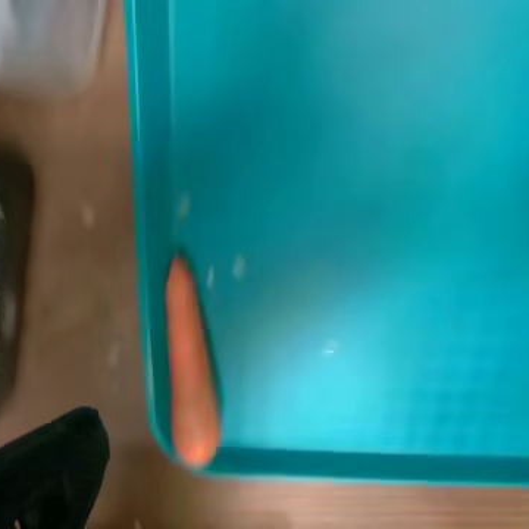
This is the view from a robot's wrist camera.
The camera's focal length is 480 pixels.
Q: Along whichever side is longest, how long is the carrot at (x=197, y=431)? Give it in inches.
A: 5 in, roughly.
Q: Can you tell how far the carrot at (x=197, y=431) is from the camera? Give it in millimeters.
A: Close to 282 mm.
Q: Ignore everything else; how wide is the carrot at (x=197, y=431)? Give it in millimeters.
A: I'd estimate 21 mm.
